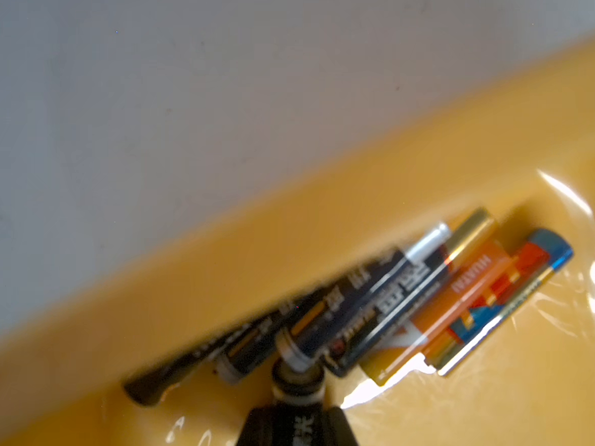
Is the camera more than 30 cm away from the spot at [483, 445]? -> No
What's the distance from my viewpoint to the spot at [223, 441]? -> Around 9.9 cm
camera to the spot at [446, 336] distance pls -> Around 8.3 cm
